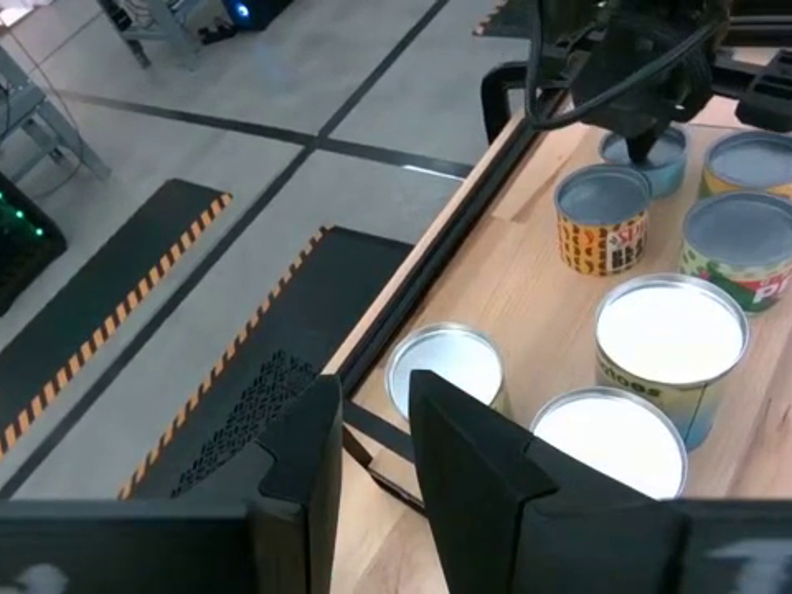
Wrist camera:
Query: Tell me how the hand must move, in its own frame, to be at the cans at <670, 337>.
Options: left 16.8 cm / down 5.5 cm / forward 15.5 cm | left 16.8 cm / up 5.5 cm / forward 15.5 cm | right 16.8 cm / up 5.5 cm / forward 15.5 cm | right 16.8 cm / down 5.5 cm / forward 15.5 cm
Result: right 16.8 cm / down 5.5 cm / forward 15.5 cm
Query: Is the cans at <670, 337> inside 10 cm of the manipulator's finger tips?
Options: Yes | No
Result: No
